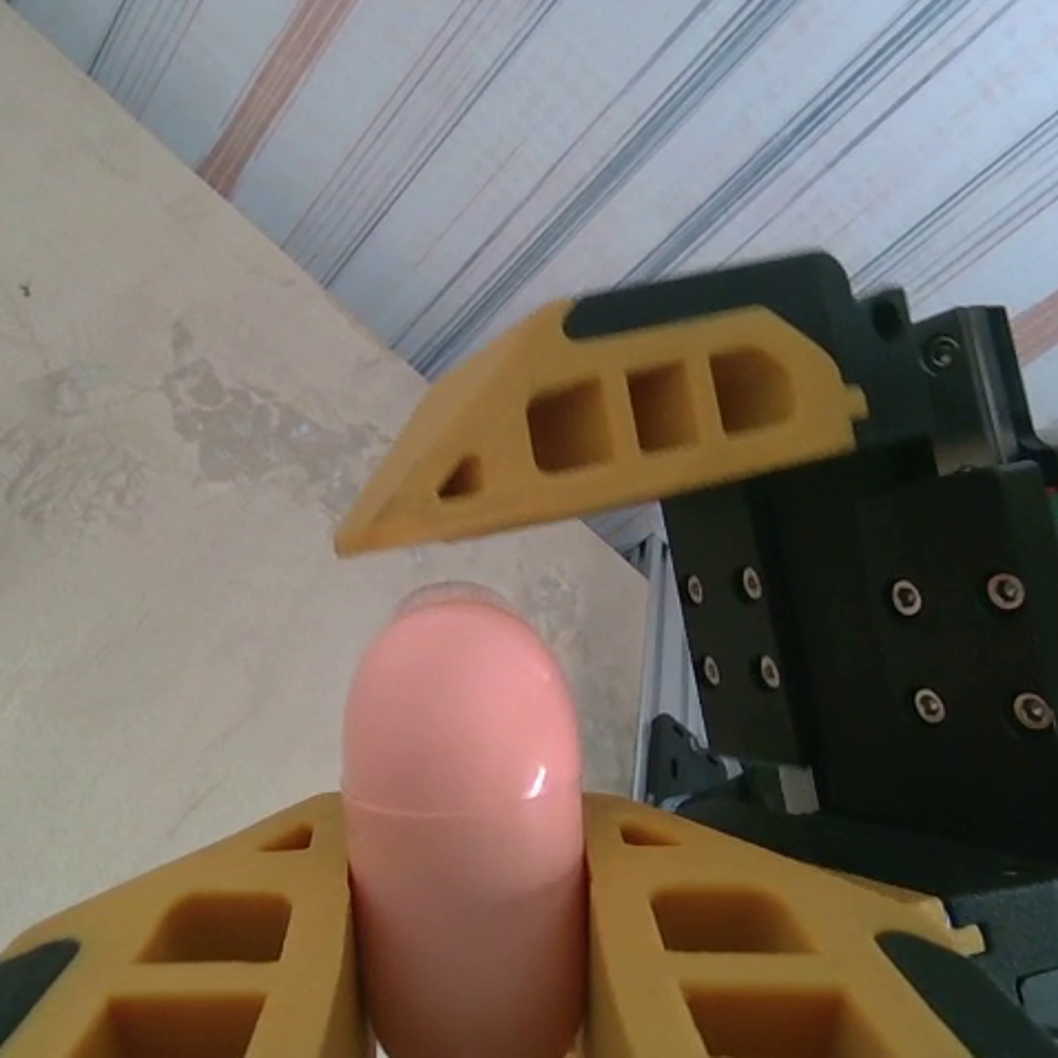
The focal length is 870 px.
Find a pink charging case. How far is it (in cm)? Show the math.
Location: (461, 815)
Edges: (345, 828), (580, 817)
Size in pixels = √((580 − 345)² + (828 − 817)²) = 235 px
Actual size ≈ 1.9 cm
Distance = focal length × actual size ÷ size in pixels = 870 × 1.9 ÷ 235 = 7.0 cm
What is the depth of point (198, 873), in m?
0.072
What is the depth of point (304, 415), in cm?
53.7
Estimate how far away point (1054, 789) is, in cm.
11.3
